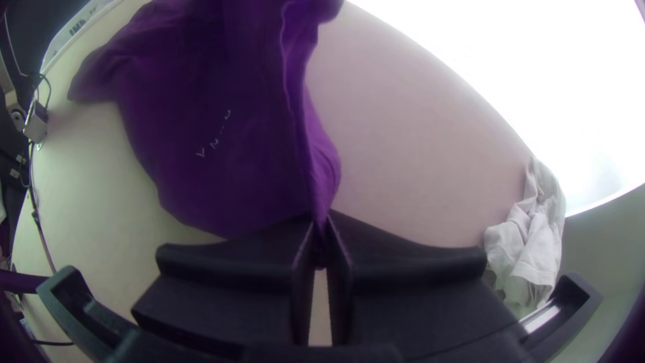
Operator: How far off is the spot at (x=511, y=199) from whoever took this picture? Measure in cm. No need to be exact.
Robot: Approximately 28 cm
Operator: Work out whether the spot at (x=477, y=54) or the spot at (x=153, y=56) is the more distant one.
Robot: The spot at (x=477, y=54)
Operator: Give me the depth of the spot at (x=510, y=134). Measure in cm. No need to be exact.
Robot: Approximately 34 cm
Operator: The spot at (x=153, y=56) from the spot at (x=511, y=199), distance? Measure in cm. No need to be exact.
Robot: Approximately 62 cm
